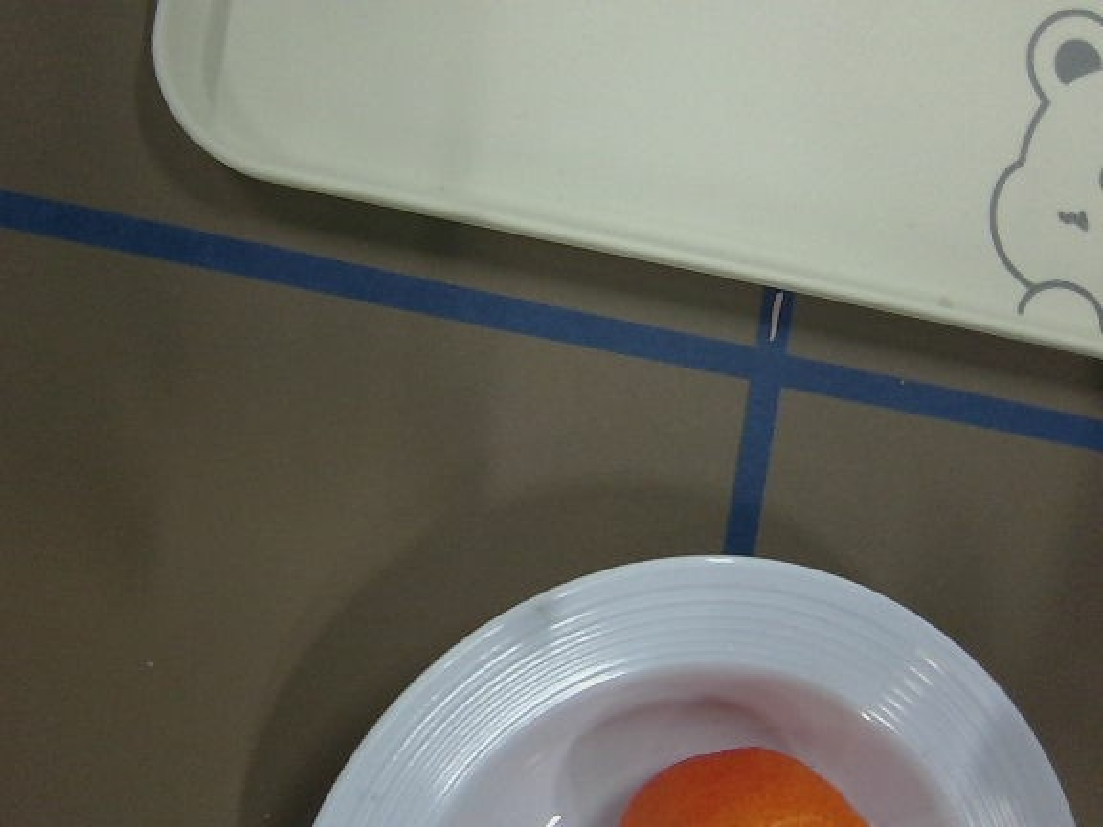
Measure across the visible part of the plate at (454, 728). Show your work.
Actual size ≈ 17.7 cm
Edges: (366, 737), (1035, 737)
Size in the image = 1035 − 366 = 669 px
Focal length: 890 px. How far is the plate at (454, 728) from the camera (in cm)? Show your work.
Depth = focal length × actual size / size in the image = 890 × 17.7 / 669 = 23.5 cm
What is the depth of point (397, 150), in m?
0.251
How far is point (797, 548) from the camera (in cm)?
26.8
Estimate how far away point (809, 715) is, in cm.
24.0
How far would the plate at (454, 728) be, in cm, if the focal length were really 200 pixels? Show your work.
Depth = focal length × actual size / size in the image = 200 × 17.7 / 669 = 5.3 cm
